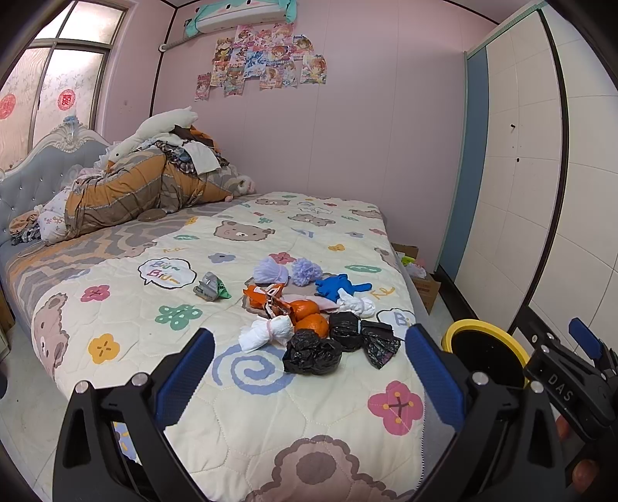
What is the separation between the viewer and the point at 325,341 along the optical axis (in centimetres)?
30.5

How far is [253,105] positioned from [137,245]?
1.578 meters

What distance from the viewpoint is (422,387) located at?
29.1cm

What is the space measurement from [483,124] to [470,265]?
3.302ft

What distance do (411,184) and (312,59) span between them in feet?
4.374

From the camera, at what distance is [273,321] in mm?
346

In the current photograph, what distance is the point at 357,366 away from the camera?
1.077ft

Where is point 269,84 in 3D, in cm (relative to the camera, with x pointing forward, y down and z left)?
(154.7, -148.3, 33.4)

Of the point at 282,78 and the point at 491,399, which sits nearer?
the point at 491,399

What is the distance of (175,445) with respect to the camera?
170 mm

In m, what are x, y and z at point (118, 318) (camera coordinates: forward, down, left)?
(0.327, 0.105, 0.356)

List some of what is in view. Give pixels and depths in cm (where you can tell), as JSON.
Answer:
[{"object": "grey-green wrapper", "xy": [211, 288], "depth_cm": 44.0}, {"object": "blue glove", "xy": [340, 288]}, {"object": "bin", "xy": [487, 351], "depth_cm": 47.9}, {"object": "orange wrapper", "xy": [262, 299]}, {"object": "white bag", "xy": [270, 332], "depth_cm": 33.9}, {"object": "bed quilt", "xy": [216, 321], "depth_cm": 39.2}]

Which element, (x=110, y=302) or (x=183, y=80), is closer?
(x=110, y=302)

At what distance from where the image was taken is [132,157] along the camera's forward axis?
0.964m

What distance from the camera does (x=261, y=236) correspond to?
0.851 meters

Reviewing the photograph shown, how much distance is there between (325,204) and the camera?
1581 millimetres

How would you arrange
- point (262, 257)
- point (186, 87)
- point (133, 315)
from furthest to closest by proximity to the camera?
point (186, 87), point (262, 257), point (133, 315)

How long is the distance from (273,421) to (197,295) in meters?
0.329
